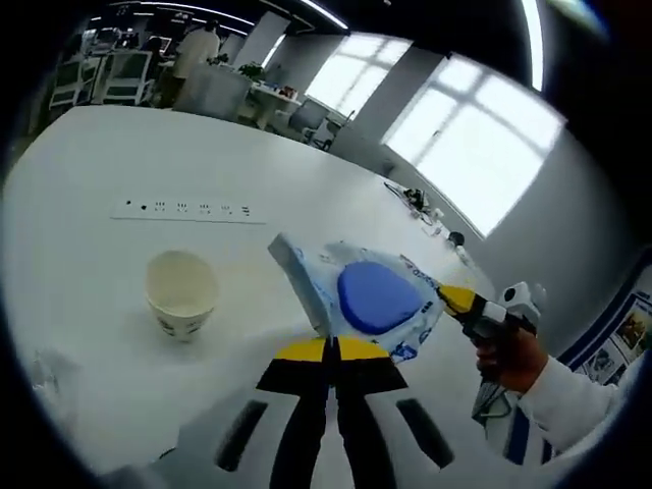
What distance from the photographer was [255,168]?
1.732 feet

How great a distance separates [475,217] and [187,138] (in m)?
2.311

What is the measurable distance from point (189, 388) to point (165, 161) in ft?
1.441

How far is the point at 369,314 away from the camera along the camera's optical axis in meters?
0.155

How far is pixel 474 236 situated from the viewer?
5.917 ft

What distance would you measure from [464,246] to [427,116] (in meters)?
1.579

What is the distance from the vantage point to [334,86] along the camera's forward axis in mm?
3121

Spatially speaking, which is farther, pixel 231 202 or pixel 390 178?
pixel 390 178

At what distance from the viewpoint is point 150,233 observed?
0.225 m

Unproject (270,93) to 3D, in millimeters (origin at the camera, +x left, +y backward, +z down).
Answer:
(907, -2495, -2176)

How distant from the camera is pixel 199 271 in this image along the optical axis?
168 mm

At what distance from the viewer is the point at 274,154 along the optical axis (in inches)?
26.58

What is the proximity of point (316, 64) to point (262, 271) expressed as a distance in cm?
491.2

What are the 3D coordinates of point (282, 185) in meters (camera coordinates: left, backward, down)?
(0.132, -0.544, -0.149)

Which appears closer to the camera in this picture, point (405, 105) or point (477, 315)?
point (477, 315)

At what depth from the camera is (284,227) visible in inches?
16.53

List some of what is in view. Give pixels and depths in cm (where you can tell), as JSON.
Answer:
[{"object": "paper cup", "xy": [179, 294], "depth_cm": 15.9}, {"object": "wipes packet", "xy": [371, 301]}, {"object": "white table", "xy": [93, 172]}]

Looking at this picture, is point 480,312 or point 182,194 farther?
point 182,194
